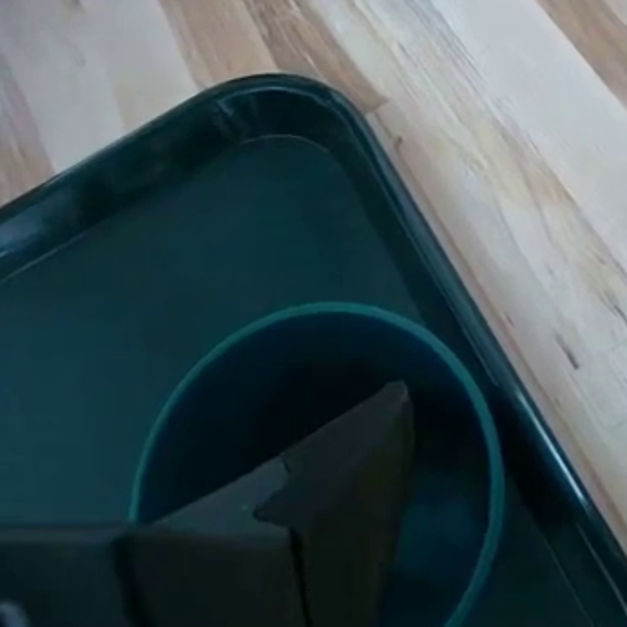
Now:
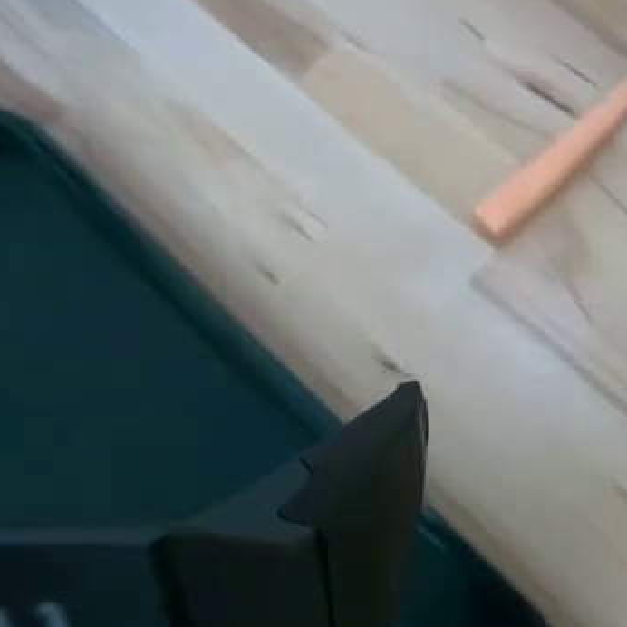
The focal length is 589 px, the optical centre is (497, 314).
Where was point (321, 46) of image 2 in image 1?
out of view
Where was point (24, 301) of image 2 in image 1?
[298, 300]
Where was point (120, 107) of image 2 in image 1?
[442, 113]
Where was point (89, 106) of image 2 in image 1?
[410, 103]
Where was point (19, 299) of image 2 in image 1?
[293, 296]
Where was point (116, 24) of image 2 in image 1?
[458, 22]
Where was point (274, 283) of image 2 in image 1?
[576, 364]
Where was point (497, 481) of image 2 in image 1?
out of view
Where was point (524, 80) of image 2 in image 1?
out of view
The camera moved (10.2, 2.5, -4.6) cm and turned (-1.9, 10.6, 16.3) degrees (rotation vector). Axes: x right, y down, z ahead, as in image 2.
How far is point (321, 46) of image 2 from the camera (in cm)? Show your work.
In image 1: out of view, so can't triangulate
Estimated depth ≈ 32.3 cm
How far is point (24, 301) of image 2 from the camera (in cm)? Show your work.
In image 1: (298, 300)
Lens distortion: too large to triangulate
Estimated depth ≈ 29.5 cm
